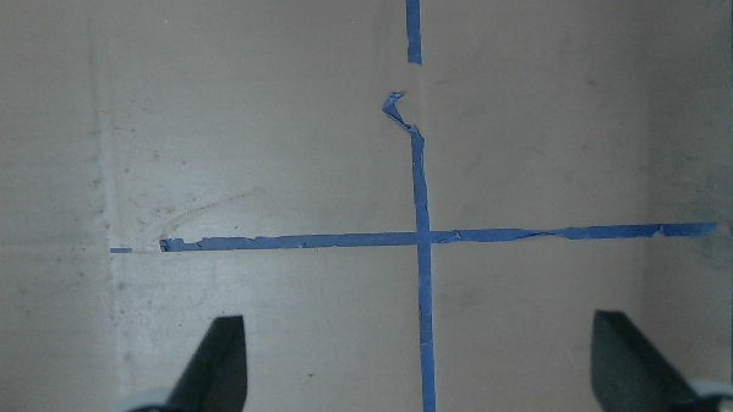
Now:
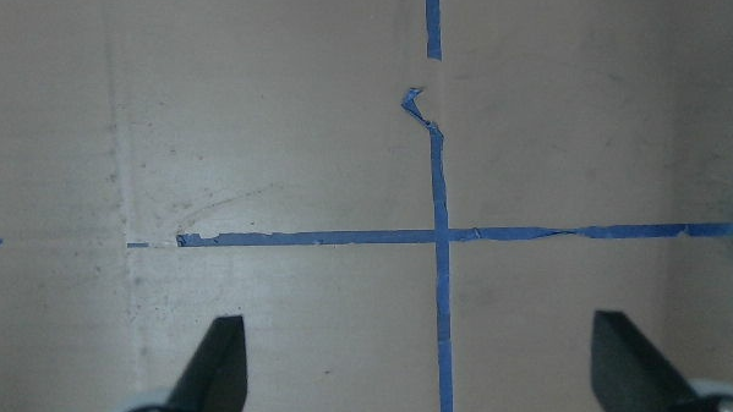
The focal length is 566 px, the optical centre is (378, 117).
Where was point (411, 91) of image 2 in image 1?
[392, 95]
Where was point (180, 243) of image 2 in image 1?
[164, 248]
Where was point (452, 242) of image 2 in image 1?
[433, 244]
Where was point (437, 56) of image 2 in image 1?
[417, 61]
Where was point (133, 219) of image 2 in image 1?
[117, 224]
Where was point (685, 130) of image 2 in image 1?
[660, 132]
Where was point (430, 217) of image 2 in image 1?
[411, 219]
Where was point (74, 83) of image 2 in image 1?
[56, 89]
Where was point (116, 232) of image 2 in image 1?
[99, 238]
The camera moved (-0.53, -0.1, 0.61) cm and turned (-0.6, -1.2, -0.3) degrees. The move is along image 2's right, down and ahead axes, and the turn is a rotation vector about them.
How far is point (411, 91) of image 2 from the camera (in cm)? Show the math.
In image 1: (392, 95)
Lens distortion: small
Without the rotation = (392, 95) rotated by (0.6, 1.2, 0.3) degrees = (404, 89)
Parallax in x = 404 - 411 = -7 px, too small to triangulate
Depth ≈ 42.4 cm
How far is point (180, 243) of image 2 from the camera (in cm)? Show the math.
In image 1: (164, 248)
Lens distortion: small
Without the rotation = (164, 248) rotated by (0.6, 1.2, 0.3) degrees = (177, 240)
Parallax in x = 177 - 180 = -3 px, too small to triangulate
Depth ≈ 45.1 cm
